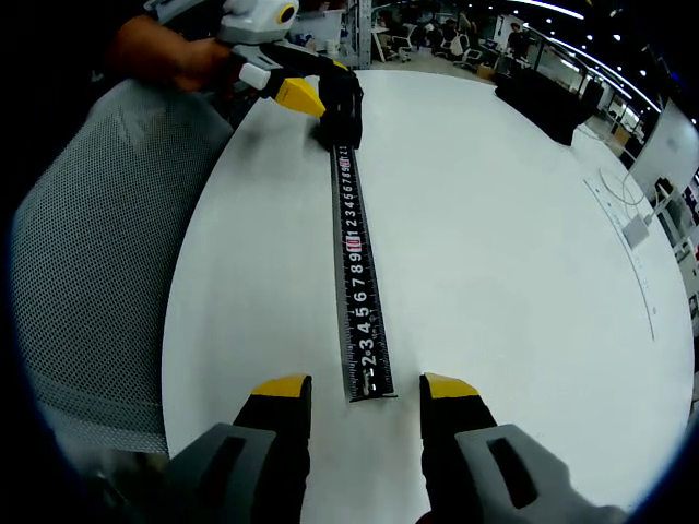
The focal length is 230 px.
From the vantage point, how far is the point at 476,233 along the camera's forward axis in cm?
17.9

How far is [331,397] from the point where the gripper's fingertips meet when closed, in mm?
26

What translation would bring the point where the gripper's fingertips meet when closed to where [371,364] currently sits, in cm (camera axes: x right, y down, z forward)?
(0.4, -0.9, -0.5)

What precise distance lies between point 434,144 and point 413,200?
10.9 centimetres

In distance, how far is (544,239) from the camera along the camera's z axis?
0.577 feet

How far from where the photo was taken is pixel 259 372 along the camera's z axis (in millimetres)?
131

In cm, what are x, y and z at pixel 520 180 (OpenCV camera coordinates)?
(19.7, -10.6, 21.6)

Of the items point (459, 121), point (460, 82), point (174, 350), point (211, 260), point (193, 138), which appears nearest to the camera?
point (174, 350)

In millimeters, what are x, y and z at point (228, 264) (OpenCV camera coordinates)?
(-107, -3, 170)

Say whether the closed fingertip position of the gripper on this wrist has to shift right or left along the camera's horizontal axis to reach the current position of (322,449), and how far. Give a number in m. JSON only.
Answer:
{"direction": "left", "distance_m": 0.026}

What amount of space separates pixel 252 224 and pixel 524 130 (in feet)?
1.56

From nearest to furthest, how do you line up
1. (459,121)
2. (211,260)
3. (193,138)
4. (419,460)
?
1. (419,460)
2. (211,260)
3. (193,138)
4. (459,121)

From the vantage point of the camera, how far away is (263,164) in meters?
0.23

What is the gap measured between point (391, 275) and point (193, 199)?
26.1 centimetres

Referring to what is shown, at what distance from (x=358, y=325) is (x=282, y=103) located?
0.20m

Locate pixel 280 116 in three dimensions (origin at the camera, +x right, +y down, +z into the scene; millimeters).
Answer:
(-124, -242, 297)

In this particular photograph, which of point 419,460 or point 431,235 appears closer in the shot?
point 419,460

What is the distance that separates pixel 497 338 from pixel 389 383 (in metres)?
0.09

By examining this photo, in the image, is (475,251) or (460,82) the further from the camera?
(460,82)

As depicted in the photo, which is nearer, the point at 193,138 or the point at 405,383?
the point at 405,383

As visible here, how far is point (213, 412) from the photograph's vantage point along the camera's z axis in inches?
4.54

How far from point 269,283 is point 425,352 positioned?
0.12 meters

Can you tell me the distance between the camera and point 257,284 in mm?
161

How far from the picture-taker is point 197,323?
5.76 inches

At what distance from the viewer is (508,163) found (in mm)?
232

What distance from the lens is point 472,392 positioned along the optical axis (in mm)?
81

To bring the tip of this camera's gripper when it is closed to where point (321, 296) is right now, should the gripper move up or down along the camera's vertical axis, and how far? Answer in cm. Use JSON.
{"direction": "up", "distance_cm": 4.3}
